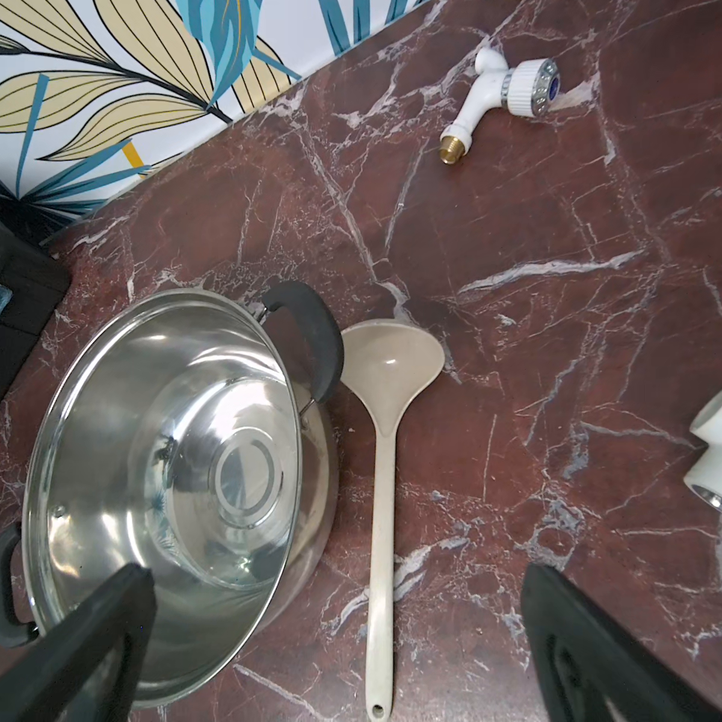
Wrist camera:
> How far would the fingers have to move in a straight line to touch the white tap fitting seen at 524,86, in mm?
roughly 383 millimeters
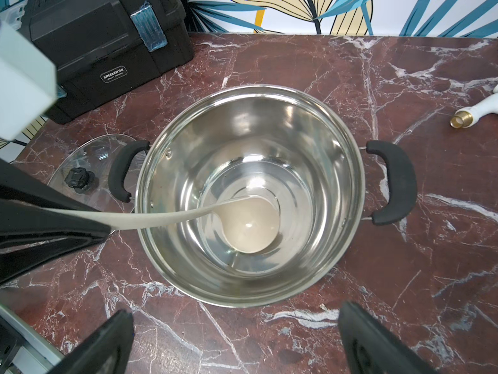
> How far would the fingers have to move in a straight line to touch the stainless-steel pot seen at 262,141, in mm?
roughly 277 millimeters
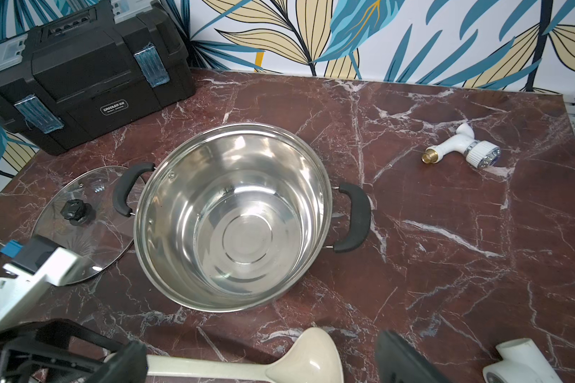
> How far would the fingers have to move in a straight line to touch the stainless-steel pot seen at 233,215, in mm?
roughly 347 millimeters
